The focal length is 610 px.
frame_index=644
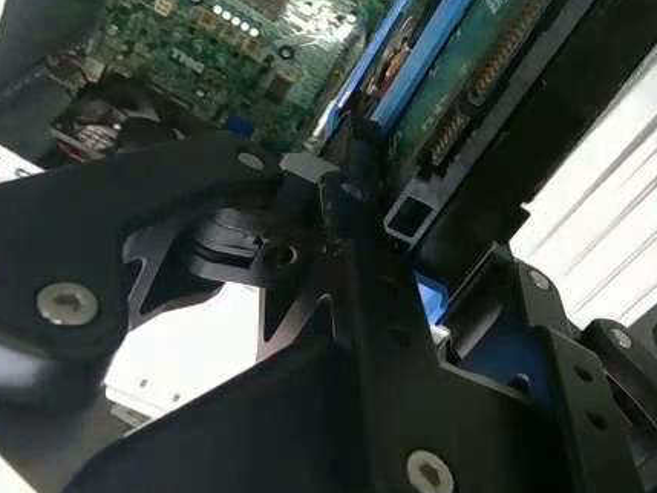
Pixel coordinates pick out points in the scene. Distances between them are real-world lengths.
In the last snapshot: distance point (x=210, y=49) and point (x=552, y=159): 15.2 inches
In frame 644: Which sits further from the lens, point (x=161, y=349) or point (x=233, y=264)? point (x=161, y=349)
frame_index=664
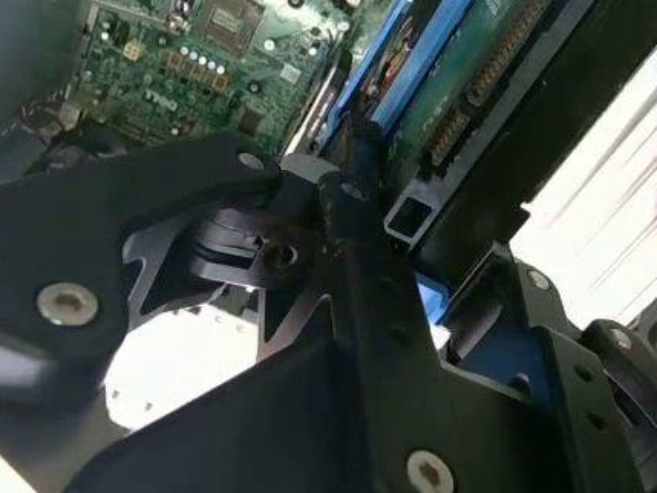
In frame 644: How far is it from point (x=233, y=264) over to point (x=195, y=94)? 15.4 inches
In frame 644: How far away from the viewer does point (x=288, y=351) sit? 3.2 inches
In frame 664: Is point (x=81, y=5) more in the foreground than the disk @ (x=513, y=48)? nope
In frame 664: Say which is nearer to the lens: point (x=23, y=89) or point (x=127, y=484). point (x=127, y=484)
